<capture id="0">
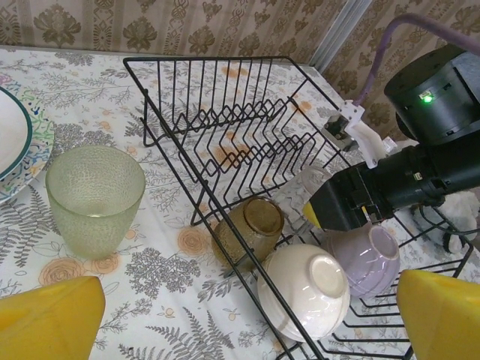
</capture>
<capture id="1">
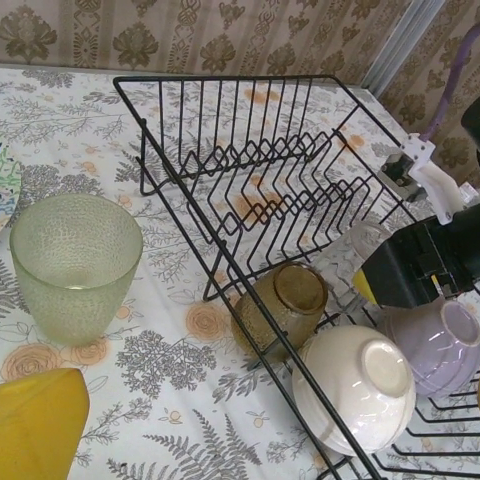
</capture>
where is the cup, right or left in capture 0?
left

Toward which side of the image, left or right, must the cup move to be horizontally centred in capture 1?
right

